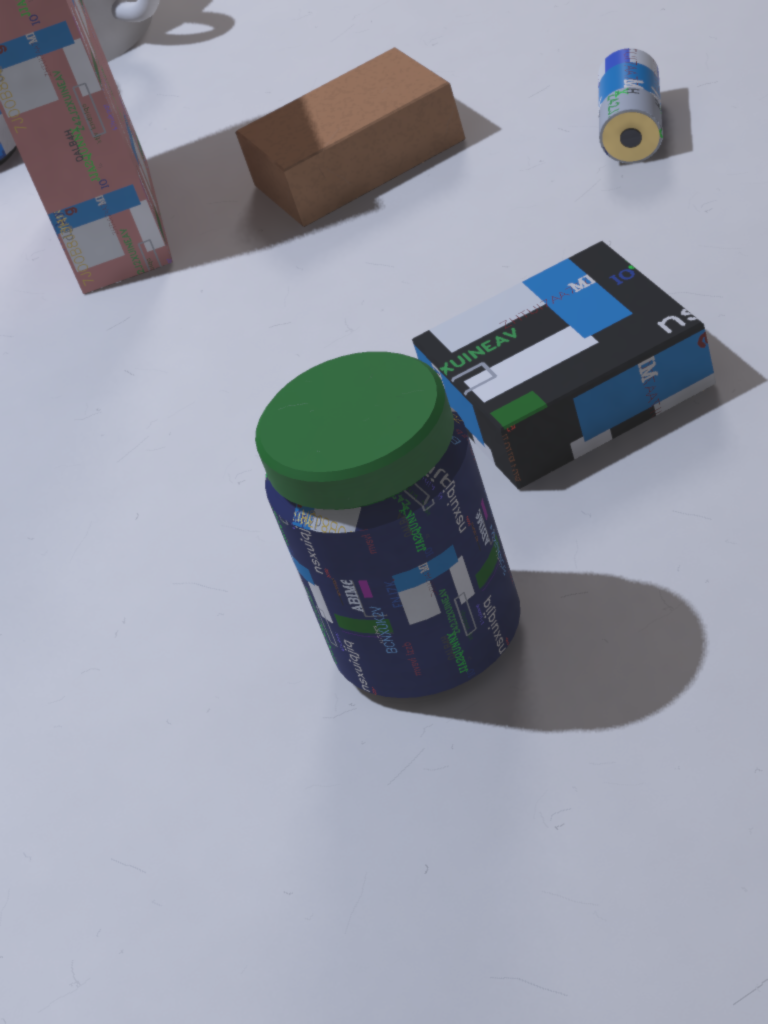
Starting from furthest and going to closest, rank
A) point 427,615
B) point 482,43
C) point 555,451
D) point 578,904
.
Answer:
1. point 482,43
2. point 555,451
3. point 427,615
4. point 578,904

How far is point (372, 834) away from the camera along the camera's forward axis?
605 mm

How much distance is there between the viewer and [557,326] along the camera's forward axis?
2.359 ft

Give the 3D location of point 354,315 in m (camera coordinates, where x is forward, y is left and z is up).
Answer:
(0.809, 0.012, 0.079)

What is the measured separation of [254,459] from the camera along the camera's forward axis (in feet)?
2.481

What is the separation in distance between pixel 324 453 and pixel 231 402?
0.208 meters

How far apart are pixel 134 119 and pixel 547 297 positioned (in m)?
0.328

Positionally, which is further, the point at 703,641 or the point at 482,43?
the point at 482,43

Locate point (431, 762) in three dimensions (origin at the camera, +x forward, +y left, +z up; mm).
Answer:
(620, -15, -77)

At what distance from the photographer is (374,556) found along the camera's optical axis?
1.949ft

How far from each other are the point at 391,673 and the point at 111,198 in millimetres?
310

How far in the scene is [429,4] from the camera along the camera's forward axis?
0.988 metres

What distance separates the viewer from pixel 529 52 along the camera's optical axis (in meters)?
0.927

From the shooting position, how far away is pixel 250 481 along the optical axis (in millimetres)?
747

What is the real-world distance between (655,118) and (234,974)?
0.410 meters

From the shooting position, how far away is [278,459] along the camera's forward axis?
0.589 metres
